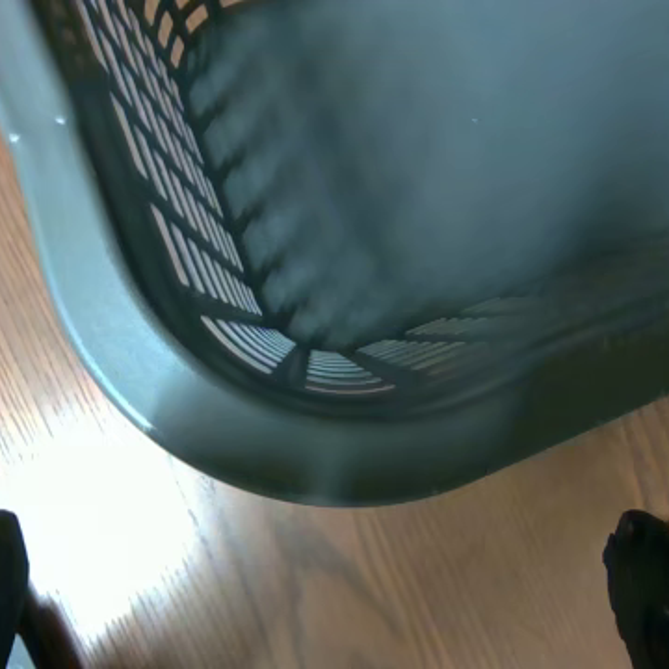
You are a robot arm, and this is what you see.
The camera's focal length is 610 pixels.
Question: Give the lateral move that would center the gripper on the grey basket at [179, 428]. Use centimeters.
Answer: Left by 3.1 centimeters.

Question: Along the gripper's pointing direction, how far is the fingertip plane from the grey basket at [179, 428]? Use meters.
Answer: 0.053 meters.

